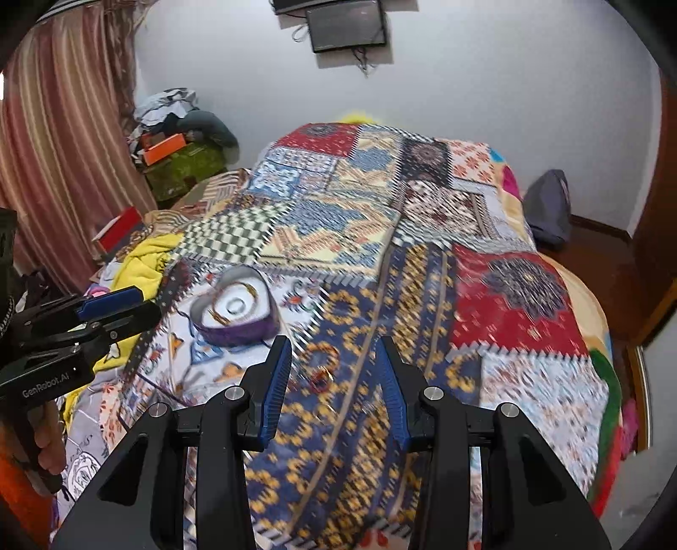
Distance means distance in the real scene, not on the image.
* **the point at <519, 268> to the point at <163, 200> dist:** 77.8 in
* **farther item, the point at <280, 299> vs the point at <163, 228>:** the point at <163, 228>
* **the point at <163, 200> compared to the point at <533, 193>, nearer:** the point at <533, 193>
